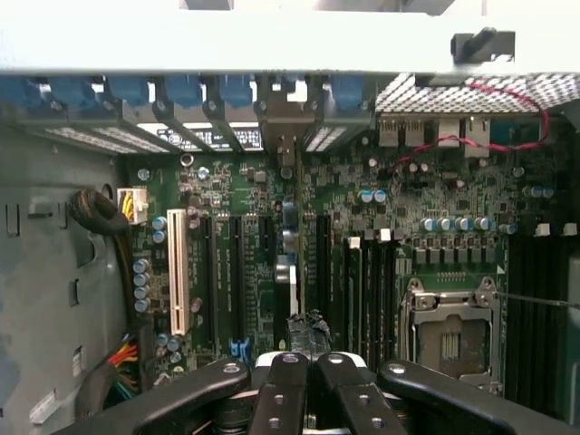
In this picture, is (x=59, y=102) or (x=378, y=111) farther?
(x=378, y=111)

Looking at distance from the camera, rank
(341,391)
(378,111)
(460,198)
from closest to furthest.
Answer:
1. (341,391)
2. (378,111)
3. (460,198)

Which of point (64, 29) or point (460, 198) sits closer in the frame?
point (64, 29)

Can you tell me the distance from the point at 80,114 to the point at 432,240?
23.0 cm

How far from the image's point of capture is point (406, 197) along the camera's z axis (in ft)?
0.847

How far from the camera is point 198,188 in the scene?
252 millimetres

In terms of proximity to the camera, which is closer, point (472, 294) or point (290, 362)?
point (290, 362)

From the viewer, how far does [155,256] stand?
252 mm

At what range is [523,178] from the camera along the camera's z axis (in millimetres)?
261

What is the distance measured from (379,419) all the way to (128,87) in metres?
0.132

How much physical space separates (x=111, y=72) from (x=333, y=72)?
64 mm

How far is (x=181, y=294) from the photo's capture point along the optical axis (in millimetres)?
243

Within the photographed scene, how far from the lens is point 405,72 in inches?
4.12

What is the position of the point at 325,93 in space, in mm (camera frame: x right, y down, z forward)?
(15, -52, 144)

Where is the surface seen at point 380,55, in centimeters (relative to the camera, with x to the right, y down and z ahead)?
(2.6, -4.8, 10.3)

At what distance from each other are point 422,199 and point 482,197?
0.045 metres

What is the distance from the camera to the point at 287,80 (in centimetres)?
13.9

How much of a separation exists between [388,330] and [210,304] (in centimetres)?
13.0

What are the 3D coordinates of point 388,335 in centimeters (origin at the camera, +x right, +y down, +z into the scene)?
(7.3, 8.4, 26.1)

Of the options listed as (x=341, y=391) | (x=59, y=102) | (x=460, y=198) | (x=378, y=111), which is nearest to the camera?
(x=341, y=391)

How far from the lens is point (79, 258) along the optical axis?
0.200 meters

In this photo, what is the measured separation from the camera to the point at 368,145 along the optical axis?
0.252 metres

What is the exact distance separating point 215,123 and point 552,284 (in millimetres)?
270
